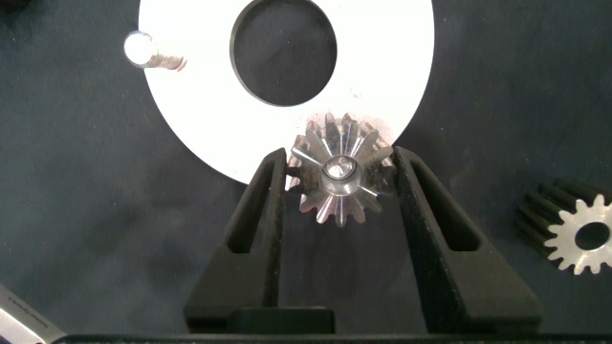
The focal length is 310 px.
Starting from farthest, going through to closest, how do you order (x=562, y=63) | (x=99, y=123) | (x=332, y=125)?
(x=99, y=123) > (x=562, y=63) > (x=332, y=125)

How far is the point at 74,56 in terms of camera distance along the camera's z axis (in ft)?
0.52

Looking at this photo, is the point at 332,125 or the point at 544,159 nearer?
the point at 332,125

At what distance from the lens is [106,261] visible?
196mm

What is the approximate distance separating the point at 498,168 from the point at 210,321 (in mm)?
157

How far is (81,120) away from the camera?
0.17 m

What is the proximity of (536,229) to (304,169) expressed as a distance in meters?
0.13

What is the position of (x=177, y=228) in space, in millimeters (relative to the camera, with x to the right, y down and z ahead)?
(-80, 34, 185)

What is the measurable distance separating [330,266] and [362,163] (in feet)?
0.30

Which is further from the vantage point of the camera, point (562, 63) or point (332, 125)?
point (562, 63)

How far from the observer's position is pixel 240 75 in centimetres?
15.5

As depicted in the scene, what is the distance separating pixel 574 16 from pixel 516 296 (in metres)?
0.14

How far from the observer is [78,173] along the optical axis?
7.03 inches

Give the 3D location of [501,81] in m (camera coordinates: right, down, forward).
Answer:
(0.092, -0.043, 0.148)

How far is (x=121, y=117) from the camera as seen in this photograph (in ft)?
0.55

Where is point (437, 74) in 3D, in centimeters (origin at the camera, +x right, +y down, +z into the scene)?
(6.1, -4.7, 14.9)

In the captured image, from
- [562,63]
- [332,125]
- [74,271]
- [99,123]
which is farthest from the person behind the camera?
[74,271]

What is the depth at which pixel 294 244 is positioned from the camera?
0.18 m

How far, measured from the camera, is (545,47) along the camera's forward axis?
0.14 metres

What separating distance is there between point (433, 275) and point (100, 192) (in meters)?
0.19

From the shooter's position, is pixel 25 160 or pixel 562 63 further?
pixel 25 160

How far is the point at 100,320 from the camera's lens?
21.1 centimetres

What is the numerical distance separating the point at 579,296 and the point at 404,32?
182 mm
